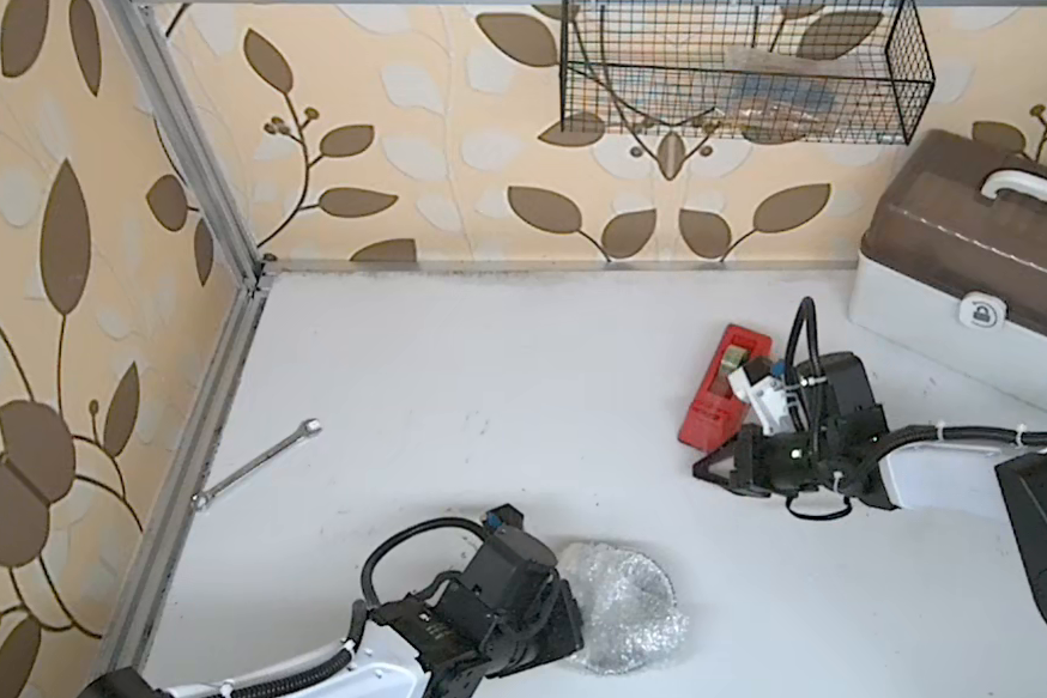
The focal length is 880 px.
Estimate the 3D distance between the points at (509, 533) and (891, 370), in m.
0.60
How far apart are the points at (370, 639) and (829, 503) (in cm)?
45.8
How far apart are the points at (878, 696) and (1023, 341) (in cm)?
41.6
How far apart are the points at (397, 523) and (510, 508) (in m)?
0.11
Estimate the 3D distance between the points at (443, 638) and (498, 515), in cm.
18.9
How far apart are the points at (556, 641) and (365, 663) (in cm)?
23.2
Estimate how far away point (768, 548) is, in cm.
91.1
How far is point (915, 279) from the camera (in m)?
1.02
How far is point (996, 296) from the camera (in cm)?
97.8
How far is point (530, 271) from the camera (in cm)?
122.5
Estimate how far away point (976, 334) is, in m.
1.00
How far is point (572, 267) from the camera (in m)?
1.25
